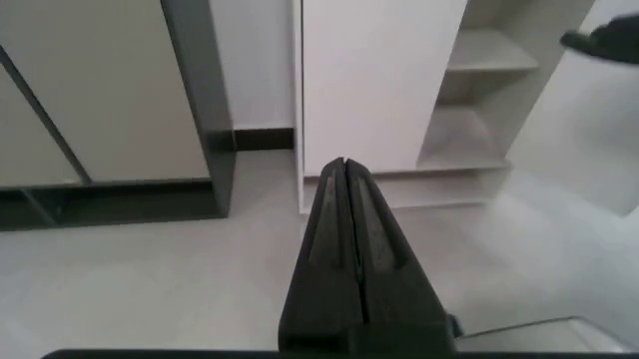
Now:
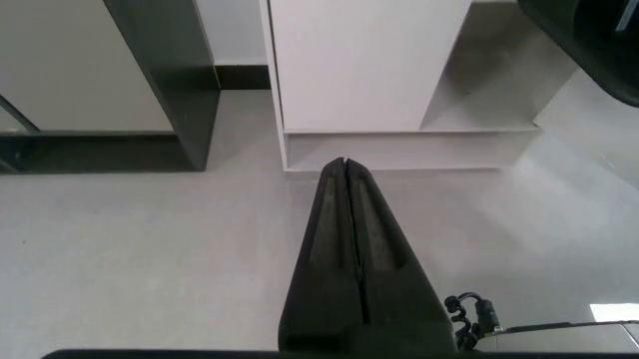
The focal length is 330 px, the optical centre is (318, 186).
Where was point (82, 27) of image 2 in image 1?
[156, 93]
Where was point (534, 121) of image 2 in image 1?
[505, 157]
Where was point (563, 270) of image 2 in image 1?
[553, 284]
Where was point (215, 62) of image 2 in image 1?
[234, 127]
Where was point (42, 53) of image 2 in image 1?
[118, 114]
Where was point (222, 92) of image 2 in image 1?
[238, 153]
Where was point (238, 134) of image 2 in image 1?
[255, 185]
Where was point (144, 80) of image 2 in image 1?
[194, 133]
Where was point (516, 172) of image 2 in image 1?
[498, 205]
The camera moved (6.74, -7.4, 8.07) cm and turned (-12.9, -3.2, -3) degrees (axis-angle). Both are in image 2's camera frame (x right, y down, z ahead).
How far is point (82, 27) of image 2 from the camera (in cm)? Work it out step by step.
Match in image 1: (156, 93)
Lens distortion: small
Without the rotation = (156, 93) rotated by (12.9, 3.2, 3) degrees = (171, 1)
Shift in x = 171 - 82 = 89 px
Pixels from centre = 171 - 318 = -147 px
Depth = (focal length * move right - pixels from centre * move ahead) / shift = (330 * 6.74 - (-147) * 8.07) / 89 = (2224.2 - (-1186.29)) / 89 = 3410.49 / 89 = 38.3 cm
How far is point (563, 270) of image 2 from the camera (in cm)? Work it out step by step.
Match in image 1: (553, 284)
Lens distortion: small
Without the rotation = (553, 284) rotated by (12.9, 3.2, 3) degrees = (567, 222)
Shift in y = 222 - 270 = -48 px
Pixels from centre = 222 - 186 = 36 px
Depth = (focal length * move down - pixels from centre * move ahead) / shift = (330 * (-7.4) - 36 * 8.07) / (-48) = (-2442 - 290.52) / (-48) = -2732.52 / (-48) = 56.9 cm
